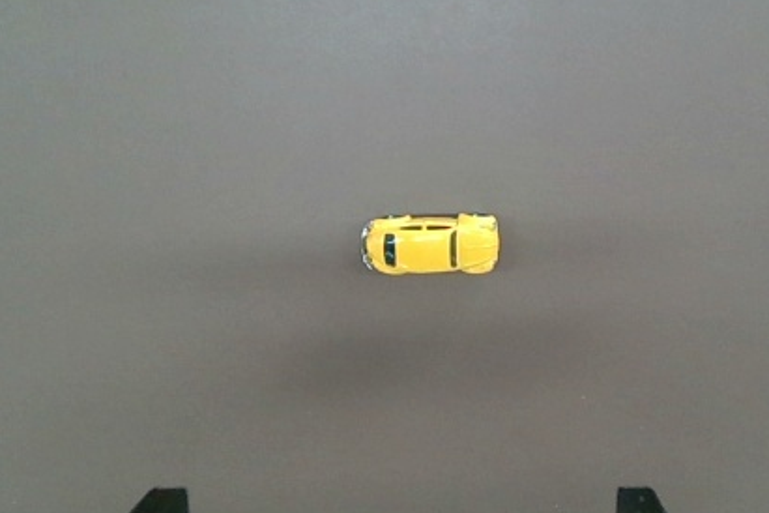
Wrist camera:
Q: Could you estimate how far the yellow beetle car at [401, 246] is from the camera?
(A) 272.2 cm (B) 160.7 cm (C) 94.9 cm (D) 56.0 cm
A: D
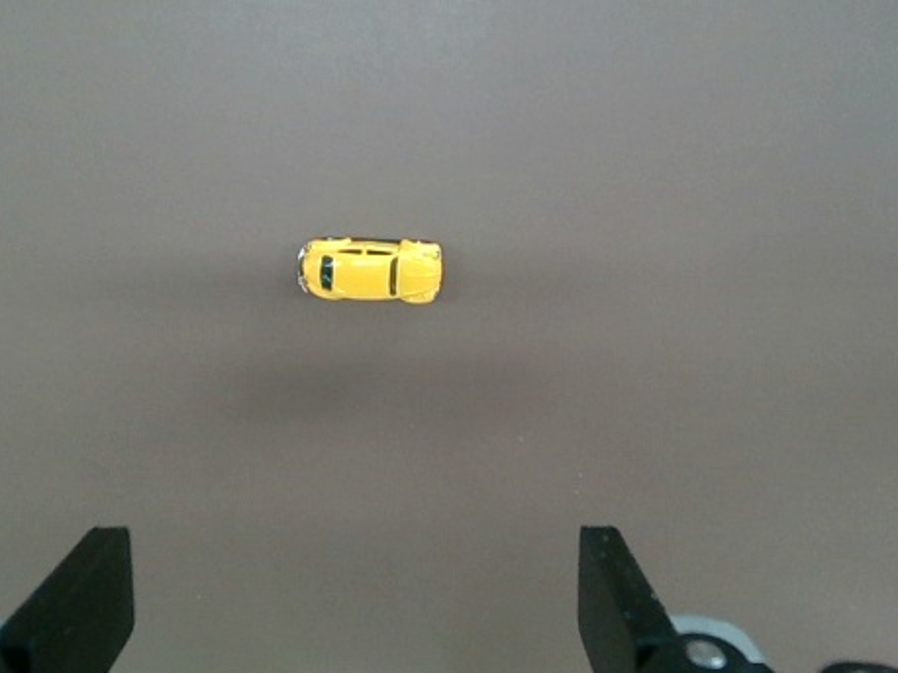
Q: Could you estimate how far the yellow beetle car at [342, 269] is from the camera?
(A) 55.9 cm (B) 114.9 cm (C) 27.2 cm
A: A
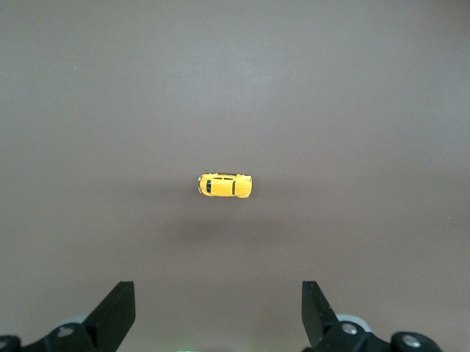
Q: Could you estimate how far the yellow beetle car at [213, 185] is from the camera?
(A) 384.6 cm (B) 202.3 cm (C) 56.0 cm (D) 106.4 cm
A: C
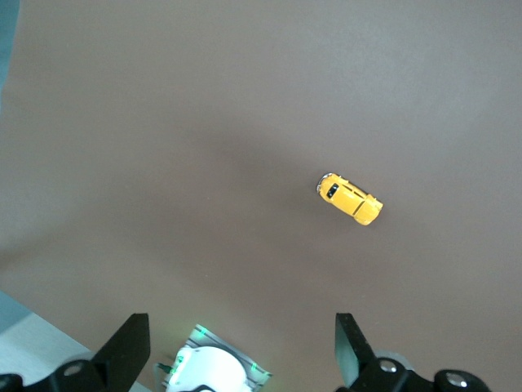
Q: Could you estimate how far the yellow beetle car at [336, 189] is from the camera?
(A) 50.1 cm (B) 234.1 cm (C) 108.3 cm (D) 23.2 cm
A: A
